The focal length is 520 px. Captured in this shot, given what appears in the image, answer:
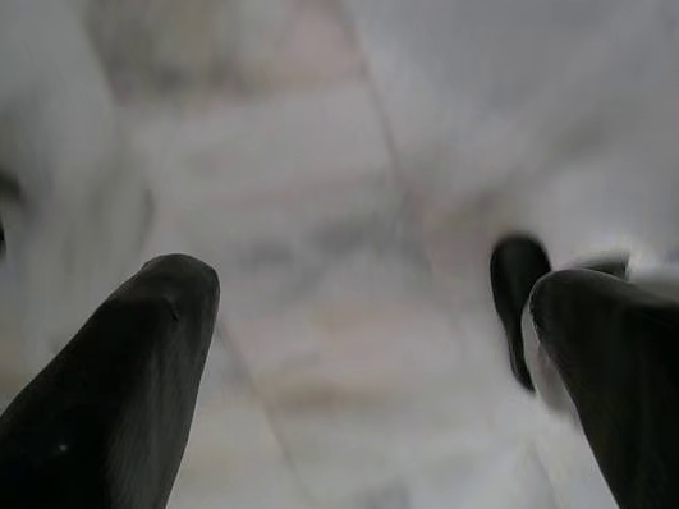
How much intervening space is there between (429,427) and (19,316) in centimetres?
64.1

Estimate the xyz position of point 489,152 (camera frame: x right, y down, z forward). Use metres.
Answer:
(0.172, -0.117, 0.590)

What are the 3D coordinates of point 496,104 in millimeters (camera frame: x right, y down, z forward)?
(178, -170, 581)

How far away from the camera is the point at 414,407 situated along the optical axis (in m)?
0.65

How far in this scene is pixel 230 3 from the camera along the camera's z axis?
601 mm

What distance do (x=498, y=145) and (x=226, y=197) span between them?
1.074 ft

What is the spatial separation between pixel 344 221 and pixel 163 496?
55.1 centimetres

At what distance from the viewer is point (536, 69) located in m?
0.57

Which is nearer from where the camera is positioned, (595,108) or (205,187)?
(595,108)

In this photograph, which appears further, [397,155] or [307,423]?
[307,423]

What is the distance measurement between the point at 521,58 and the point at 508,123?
7.2cm

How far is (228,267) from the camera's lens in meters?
0.65

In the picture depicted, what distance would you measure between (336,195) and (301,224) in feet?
0.19

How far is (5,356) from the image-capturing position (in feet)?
2.72

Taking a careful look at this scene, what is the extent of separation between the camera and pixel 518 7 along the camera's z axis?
562mm

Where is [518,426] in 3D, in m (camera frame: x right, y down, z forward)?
(0.223, 0.214, 0.640)

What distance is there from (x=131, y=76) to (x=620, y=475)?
692mm

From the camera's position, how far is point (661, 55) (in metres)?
0.55

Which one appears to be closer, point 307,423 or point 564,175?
point 564,175

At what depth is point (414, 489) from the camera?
2.192 feet

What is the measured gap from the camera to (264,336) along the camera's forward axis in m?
0.66
